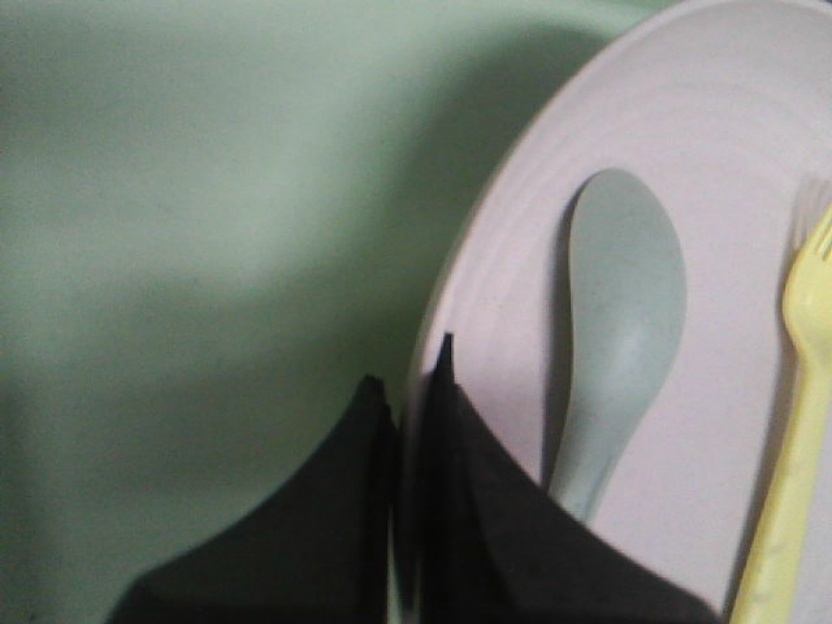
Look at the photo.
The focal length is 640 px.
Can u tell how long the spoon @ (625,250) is 80mm, roughly.
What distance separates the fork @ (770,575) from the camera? Around 210mm.
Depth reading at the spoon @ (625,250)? Roughly 166mm.
